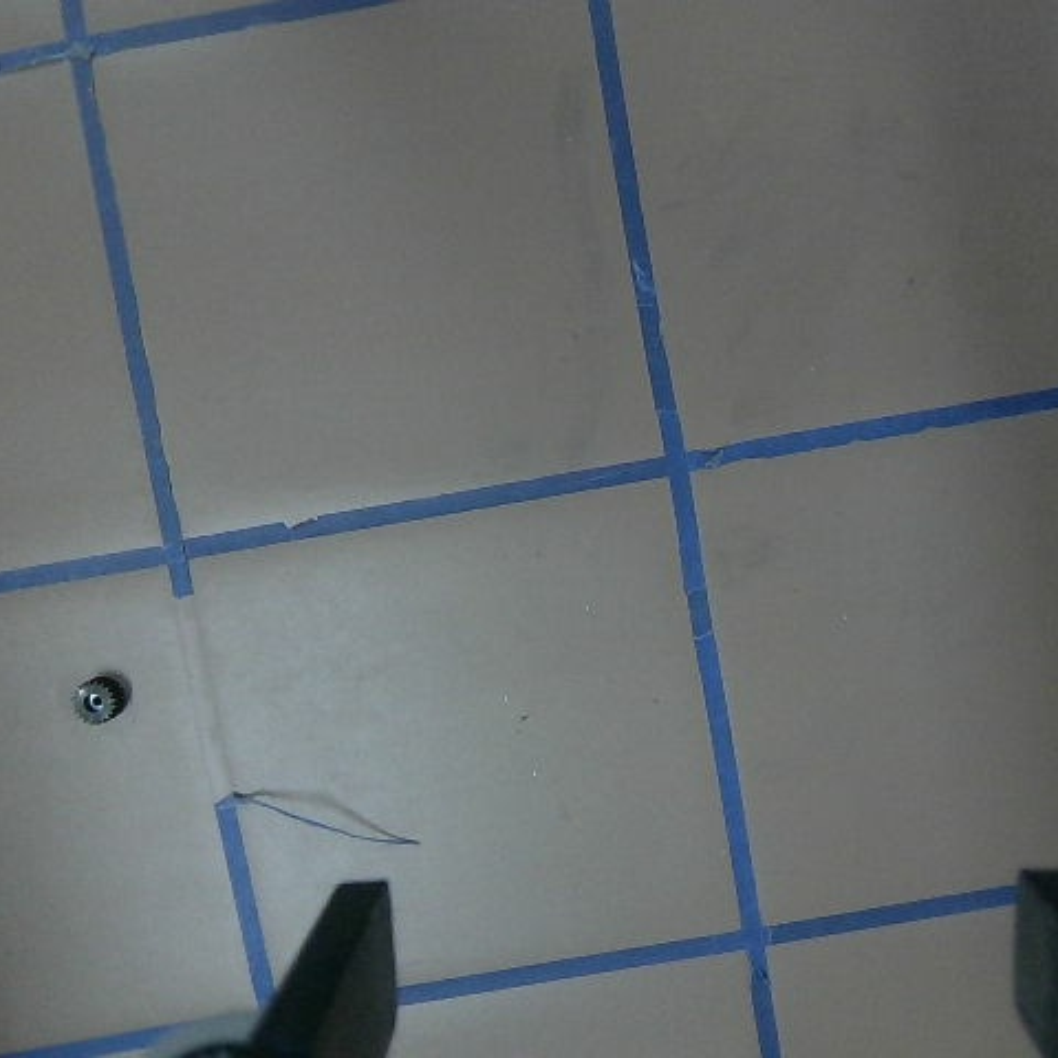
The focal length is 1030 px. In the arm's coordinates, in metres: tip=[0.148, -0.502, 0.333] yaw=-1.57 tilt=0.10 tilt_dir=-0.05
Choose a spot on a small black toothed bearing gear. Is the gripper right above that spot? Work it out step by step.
Small black toothed bearing gear: pixel (100, 699)
Spot straight below the gripper: (646, 636)
Offset right in the picture ≈ -0.267 m
Offset up in the picture ≈ -0.025 m
Picture right, in the arm's axes = (cos(yaw), sin(yaw)) = (cos(-1.57), sin(-1.57)) = (0.001, -1.000)
Picture up, in the arm's axes = (-sin(yaw), cos(yaw)) = (1.000, 0.001)
Move = offset right × picture right + offset up × picture up = -0.267 × (0.001, -1.000) + (-0.025) × (1.000, 0.001) = (-0.025, 0.267) m
New position = tip + move = (0.148, -0.502) + (-0.025, 0.267) = (0.123, -0.235) m
Distance to move = √((-0.025)² + 0.267²) = 0.268 m
Lined up (within 0.02 m)? 0.268 ≥ 0.02, so no
